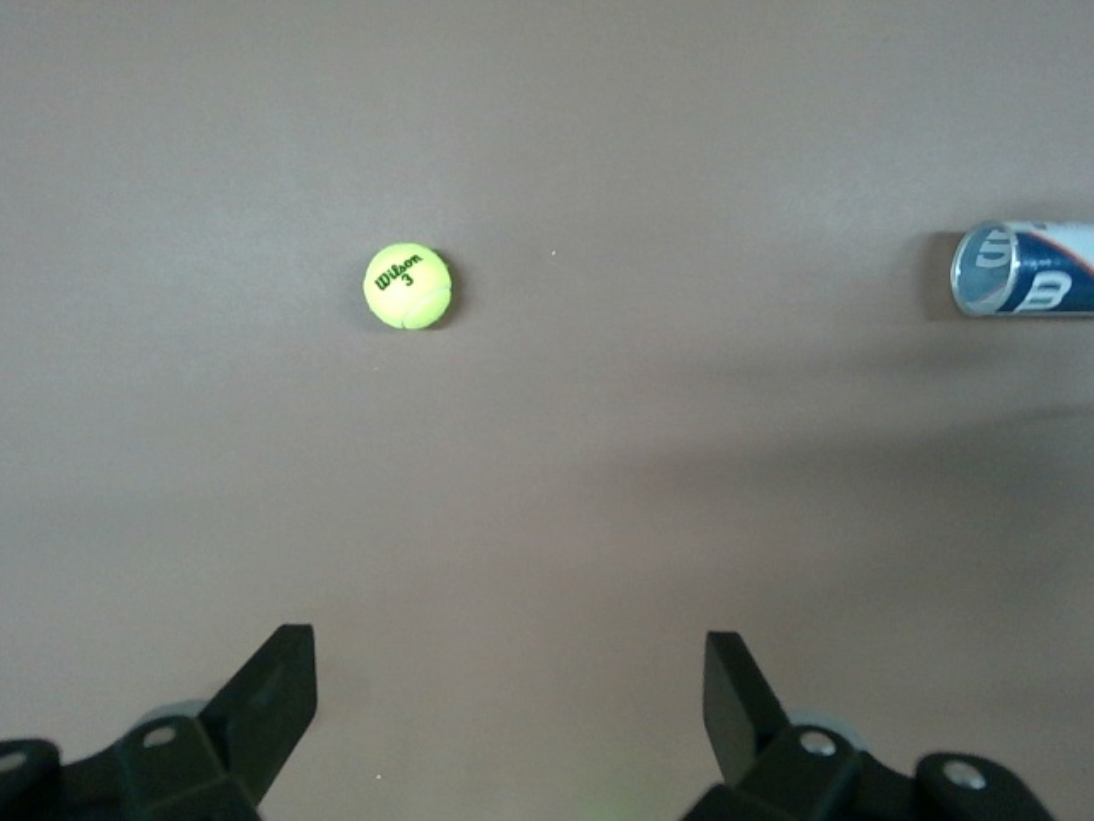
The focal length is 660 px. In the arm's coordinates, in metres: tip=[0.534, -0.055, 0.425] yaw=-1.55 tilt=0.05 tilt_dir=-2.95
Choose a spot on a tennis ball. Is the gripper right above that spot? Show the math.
Tennis ball: pixel (407, 283)
Where the gripper would land: (537, 423)
Offset right in the picture ~ -0.097 m
Offset up in the picture ~ 0.120 m
Picture right, in the arm's axes = (cos(yaw), sin(yaw)) = (cos(-1.55), sin(-1.55)) = (0.021, -1.000)
Picture up, in the arm's axes = (-sin(yaw), cos(yaw)) = (1.000, 0.021)
Move = offset right * picture right + offset up * picture up = -0.097 * (0.021, -1.000) + 0.120 * (1.000, 0.021) = (0.118, 0.100) m
Goal = tip + move = (0.534, -0.055) + (0.118, 0.100) = (0.652, 0.045) m
Distance to move = sqrt(0.118**2 + 0.100**2) = 0.155 m
Lined up (within 0.02 m)? 0.155 >= 0.02, so no
